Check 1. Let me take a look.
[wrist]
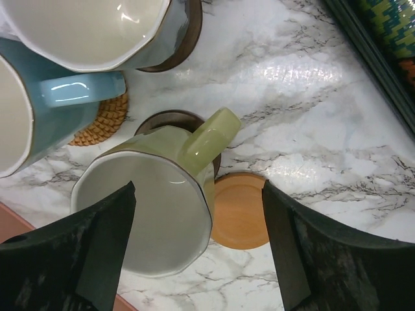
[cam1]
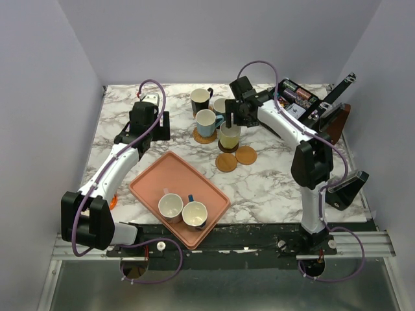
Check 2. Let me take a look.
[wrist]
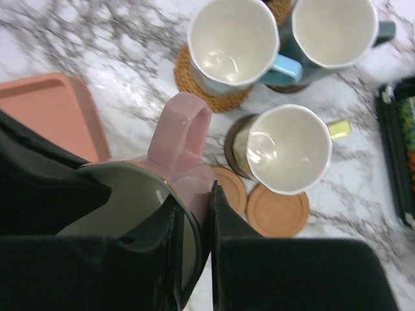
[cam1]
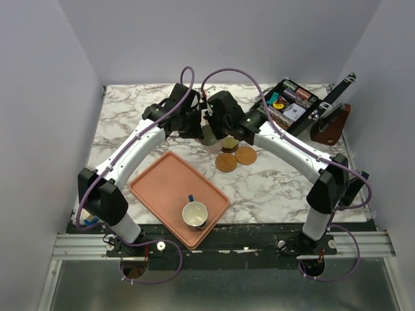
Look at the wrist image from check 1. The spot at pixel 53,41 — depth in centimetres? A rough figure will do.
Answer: 12 centimetres
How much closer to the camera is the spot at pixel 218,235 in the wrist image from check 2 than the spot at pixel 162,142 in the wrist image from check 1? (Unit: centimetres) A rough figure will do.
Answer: 8 centimetres
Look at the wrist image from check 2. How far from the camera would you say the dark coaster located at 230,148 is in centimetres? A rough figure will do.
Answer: 34 centimetres
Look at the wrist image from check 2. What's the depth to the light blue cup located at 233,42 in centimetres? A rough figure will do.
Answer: 25 centimetres
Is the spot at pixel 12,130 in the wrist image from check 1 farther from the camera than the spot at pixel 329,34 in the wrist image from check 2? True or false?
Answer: false
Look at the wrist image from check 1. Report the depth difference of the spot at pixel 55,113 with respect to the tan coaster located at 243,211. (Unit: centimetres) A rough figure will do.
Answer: -12 centimetres
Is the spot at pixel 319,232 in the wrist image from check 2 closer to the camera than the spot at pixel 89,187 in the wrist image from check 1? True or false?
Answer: false
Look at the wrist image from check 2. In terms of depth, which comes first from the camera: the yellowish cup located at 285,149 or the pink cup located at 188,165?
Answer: the pink cup
